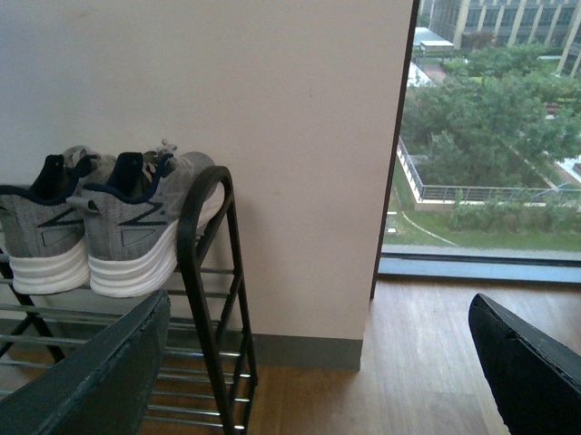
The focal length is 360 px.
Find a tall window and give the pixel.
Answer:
[490,136]

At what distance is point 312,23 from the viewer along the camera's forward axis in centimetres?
45.0

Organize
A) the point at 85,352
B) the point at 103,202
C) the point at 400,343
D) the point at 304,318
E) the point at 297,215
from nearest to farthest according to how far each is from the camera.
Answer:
the point at 85,352, the point at 103,202, the point at 297,215, the point at 304,318, the point at 400,343

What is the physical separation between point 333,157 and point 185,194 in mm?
246

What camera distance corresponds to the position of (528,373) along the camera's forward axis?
0.077 m

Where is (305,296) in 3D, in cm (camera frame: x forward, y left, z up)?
(70.4, -2.9, -14.7)

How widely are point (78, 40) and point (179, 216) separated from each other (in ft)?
1.025

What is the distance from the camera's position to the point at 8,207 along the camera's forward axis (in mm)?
357

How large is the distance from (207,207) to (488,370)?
36.9 centimetres

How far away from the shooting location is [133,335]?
0.260ft

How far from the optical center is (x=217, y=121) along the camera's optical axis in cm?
52.4

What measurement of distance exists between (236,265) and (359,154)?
0.269 meters

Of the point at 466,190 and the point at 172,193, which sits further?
the point at 466,190

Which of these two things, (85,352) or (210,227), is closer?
(85,352)

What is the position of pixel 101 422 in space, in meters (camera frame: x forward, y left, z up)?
(0.069, 0.036, -0.039)

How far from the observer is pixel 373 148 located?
0.529 meters

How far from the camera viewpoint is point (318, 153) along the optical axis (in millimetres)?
539

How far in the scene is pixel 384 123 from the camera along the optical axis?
1.672 ft
